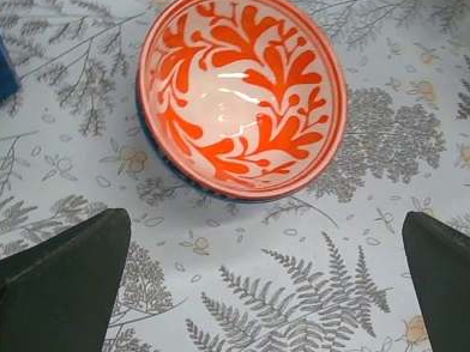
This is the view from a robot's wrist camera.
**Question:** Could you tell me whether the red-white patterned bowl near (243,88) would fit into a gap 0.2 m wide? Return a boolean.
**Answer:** True

